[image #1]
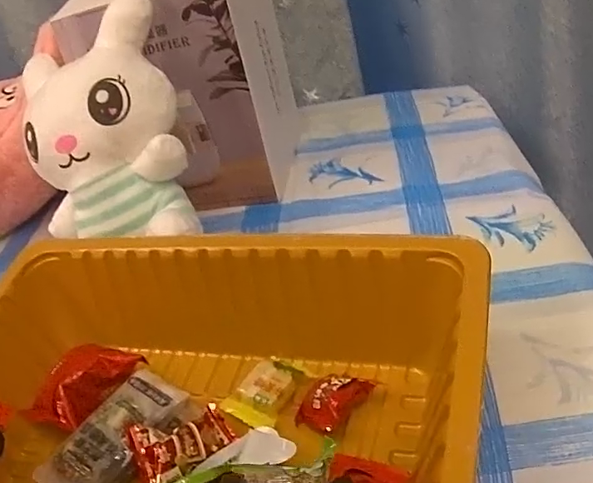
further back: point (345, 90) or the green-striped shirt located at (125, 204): point (345, 90)
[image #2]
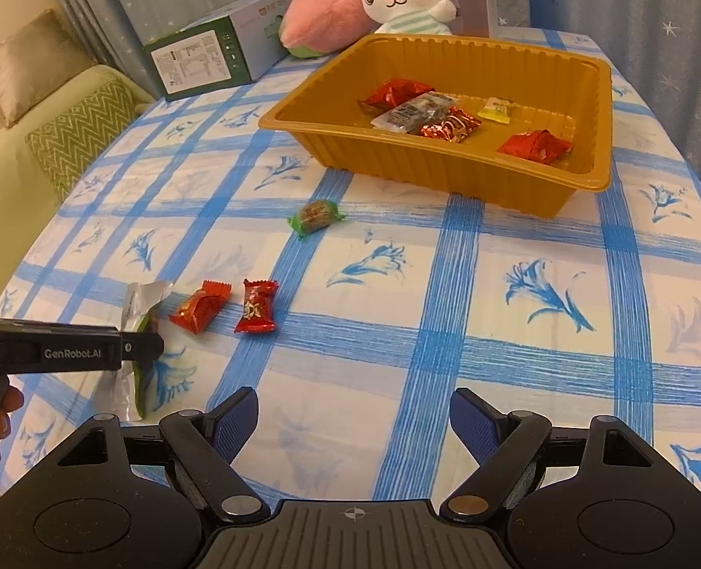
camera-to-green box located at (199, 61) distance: 52.9 centimetres
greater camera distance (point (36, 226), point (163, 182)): point (36, 226)
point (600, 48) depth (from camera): 49.7 centimetres
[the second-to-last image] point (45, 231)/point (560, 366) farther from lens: point (45, 231)
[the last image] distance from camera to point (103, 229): 39.5 centimetres
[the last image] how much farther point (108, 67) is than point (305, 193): 79.5 centimetres
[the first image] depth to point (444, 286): 28.3 centimetres
